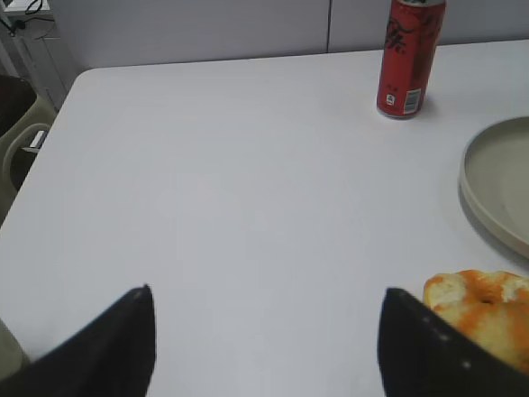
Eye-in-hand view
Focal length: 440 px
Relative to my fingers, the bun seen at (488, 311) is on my right.
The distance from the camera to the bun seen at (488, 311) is 29.0 centimetres.
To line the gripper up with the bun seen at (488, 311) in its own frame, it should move 14.8 centimetres to the right and 9.4 centimetres down.
